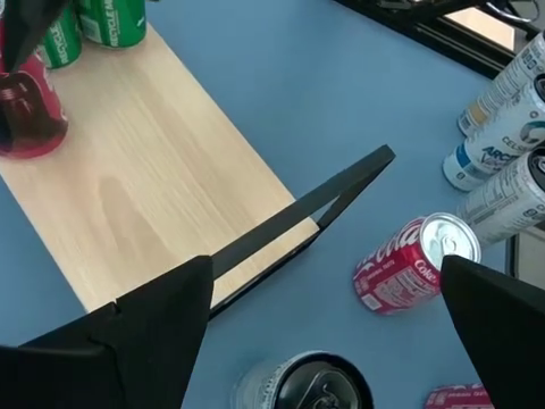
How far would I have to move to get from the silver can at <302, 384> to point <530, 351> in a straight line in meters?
around 0.133 m
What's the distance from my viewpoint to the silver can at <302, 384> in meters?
around 0.181 m
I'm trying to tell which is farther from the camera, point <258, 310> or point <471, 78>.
point <471, 78>
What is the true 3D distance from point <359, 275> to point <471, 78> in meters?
around 0.450 m
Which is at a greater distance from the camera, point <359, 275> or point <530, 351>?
point <359, 275>
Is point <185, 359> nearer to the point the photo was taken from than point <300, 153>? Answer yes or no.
yes
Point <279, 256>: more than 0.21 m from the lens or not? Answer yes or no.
yes
